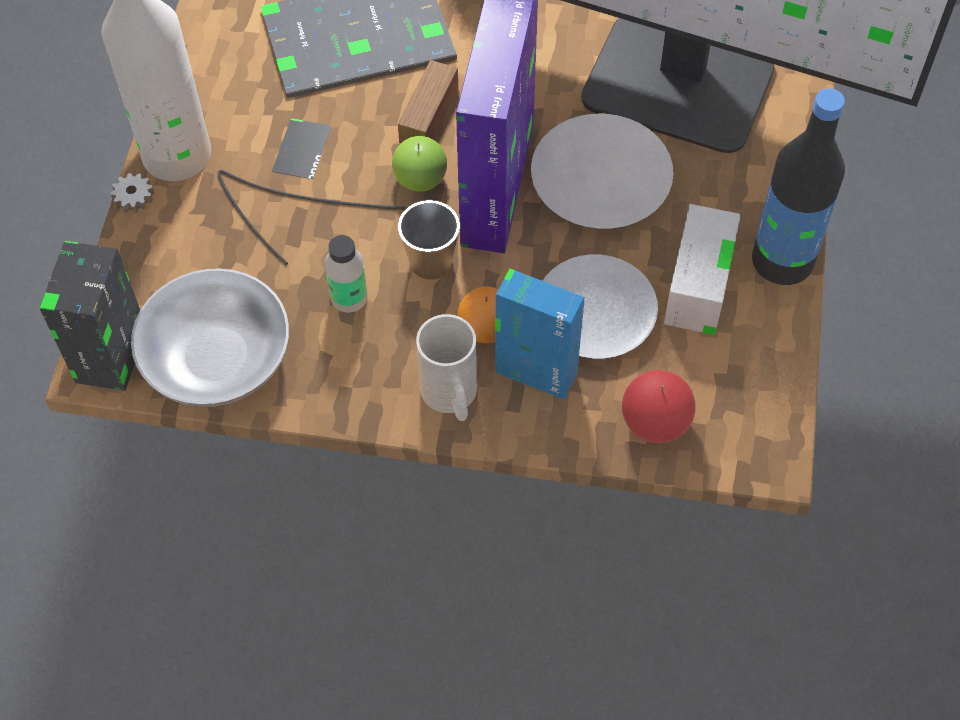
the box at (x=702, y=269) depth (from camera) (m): 1.79
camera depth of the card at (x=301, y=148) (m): 1.97
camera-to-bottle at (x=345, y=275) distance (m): 1.78
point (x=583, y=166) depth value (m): 1.95
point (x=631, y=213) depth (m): 1.90
